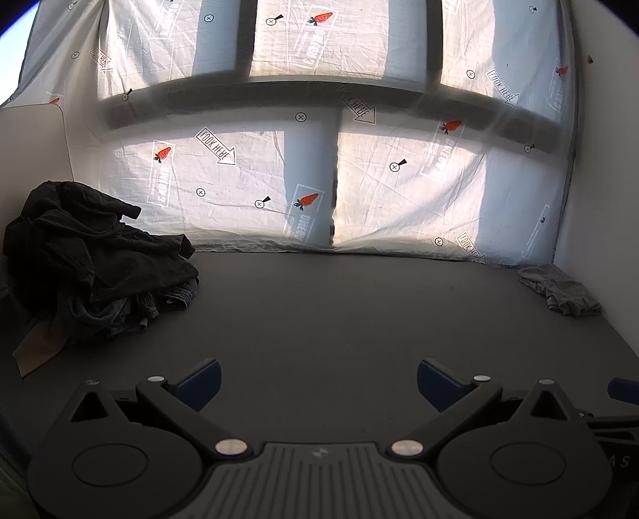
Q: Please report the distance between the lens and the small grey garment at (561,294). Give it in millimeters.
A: 649 millimeters
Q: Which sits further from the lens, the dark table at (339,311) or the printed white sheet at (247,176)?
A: the printed white sheet
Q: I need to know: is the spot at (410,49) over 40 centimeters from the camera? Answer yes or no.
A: yes
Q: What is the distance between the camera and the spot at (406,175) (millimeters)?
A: 792 millimeters
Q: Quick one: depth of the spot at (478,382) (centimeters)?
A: 9.3 centimeters
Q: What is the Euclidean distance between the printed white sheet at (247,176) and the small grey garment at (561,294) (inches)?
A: 38.8 inches
